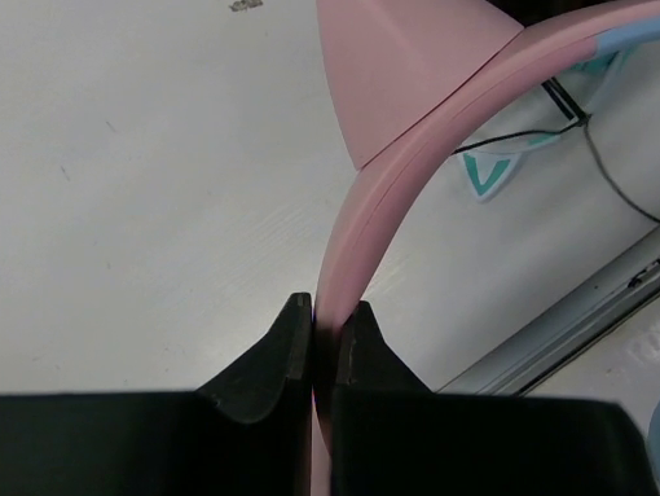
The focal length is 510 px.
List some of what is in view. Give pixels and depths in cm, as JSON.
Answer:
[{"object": "pink cat ear", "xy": [392, 52], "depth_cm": 10.7}, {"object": "pink headband", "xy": [386, 194], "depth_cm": 10.9}]

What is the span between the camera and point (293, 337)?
0.106m

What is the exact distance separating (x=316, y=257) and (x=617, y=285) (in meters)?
0.254

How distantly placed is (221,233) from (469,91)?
0.391 metres

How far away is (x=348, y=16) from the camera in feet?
0.374

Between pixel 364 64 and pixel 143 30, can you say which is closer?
pixel 364 64

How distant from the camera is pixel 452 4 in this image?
107 millimetres

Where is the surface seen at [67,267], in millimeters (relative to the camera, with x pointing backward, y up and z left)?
(-497, -19, 251)

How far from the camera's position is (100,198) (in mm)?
495

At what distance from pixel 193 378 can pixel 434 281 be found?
234mm

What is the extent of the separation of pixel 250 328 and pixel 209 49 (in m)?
0.263

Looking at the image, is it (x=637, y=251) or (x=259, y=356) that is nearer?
(x=259, y=356)

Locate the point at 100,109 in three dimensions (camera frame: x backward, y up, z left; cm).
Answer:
(-50.1, 13.4, 22.2)

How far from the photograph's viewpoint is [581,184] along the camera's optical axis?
0.413 meters

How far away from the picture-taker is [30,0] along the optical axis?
1.718 ft

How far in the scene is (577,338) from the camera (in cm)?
40.8

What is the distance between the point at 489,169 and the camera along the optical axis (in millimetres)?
406

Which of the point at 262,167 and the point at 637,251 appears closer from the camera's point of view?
the point at 637,251
